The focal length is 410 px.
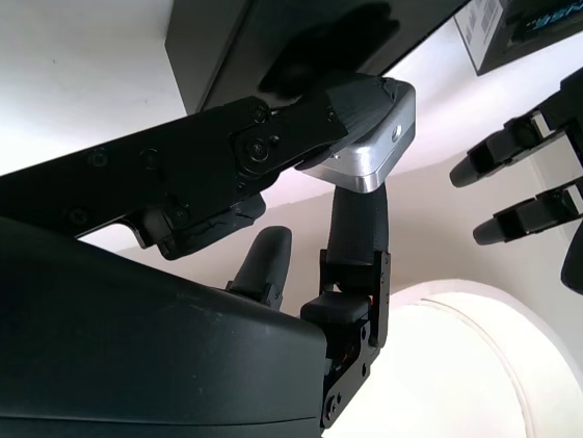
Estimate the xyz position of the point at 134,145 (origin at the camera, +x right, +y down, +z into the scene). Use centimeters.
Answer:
(-3.0, -1.4, 7.7)

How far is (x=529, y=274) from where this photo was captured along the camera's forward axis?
112.2 cm

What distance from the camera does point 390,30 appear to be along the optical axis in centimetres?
14.1

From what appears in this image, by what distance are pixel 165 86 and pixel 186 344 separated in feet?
0.555

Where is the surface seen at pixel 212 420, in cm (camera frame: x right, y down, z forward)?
(-1.4, 3.5, 6.9)

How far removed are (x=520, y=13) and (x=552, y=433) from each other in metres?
1.212

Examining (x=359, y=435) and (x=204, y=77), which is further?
(x=359, y=435)

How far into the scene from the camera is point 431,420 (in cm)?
103.2

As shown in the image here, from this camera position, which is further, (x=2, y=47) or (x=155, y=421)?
(x=2, y=47)

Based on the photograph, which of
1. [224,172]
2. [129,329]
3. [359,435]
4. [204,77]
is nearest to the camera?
[129,329]

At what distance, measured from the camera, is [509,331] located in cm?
105.2

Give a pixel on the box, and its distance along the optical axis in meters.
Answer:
[270, 26], 0.113 meters

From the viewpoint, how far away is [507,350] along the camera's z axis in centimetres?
109.1

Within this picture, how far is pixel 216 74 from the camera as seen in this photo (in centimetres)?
13.0

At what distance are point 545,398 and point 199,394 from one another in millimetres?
1258

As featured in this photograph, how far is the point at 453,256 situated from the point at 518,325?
23.2 centimetres

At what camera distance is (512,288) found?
3.632 ft

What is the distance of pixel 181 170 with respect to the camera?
0.082 m
